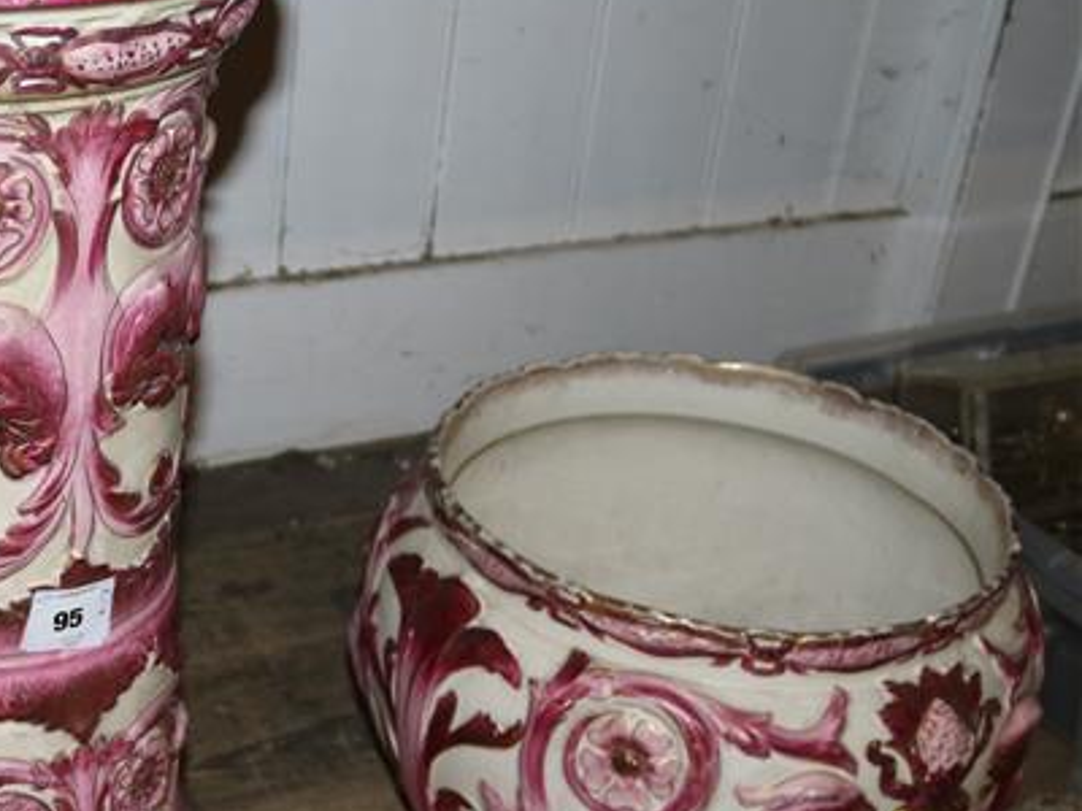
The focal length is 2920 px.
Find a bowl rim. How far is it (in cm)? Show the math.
Pixel: (688, 623)
Edge pixels: (423, 471), (1018, 569)
Size in the image = √((1018 − 423)² + (569 − 471)²) = 603 px
True size ≈ 29.3 cm
Depth = focal length × true size / size in the image = 2920 × 29.3 / 603 = 141.9 cm
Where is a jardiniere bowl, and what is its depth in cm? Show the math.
Pixel: (696, 660)
Edge pixels: (366, 585), (1031, 725)
Size in the image = √((1031 − 366)² + (725 − 585)²) = 680 px
True size ≈ 33.8 cm
Depth = focal length × true size / size in the image = 2920 × 33.8 / 680 = 145.1 cm
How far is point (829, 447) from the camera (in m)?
1.631
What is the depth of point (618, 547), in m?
1.715
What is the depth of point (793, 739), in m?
1.393
